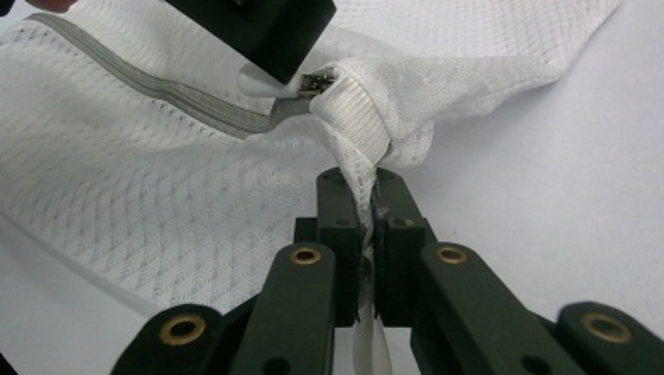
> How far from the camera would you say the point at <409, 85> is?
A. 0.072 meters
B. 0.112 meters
B. 0.112 meters
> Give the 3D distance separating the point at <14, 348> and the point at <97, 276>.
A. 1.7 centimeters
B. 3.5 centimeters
B. 3.5 centimeters
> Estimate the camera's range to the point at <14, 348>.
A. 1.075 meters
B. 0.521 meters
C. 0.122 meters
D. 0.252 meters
C. 0.122 meters
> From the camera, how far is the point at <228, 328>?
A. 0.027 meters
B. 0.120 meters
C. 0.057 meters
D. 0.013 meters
C. 0.057 meters
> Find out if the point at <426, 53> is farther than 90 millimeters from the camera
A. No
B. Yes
B. Yes
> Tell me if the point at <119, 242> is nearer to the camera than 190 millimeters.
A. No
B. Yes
B. Yes
